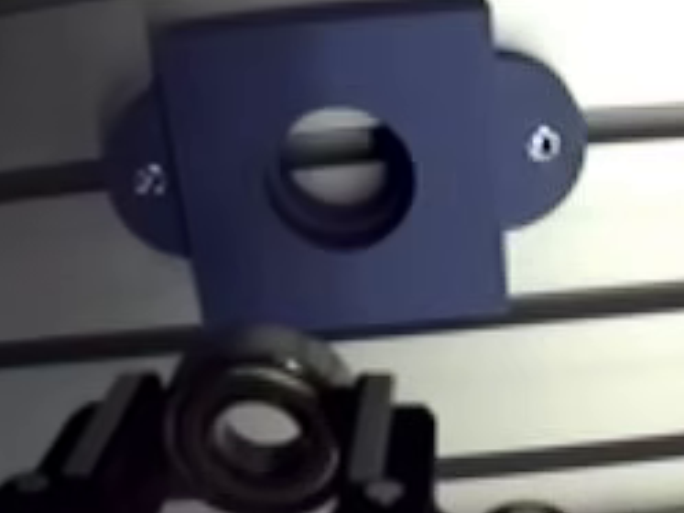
Operator: Between point (229, 360) and point (70, 144), which is nearer the lens?
Robot: point (229, 360)
Operator: Depth estimate for point (567, 253), please. Answer in millimetres.
Robot: 273 millimeters
Operator: Give me the depth of point (6, 201). Answer in millimetres.
Robot: 275 millimeters
Operator: Estimate how far from the lens point (451, 448) is. Answer in millimetres.
Robot: 298 millimeters
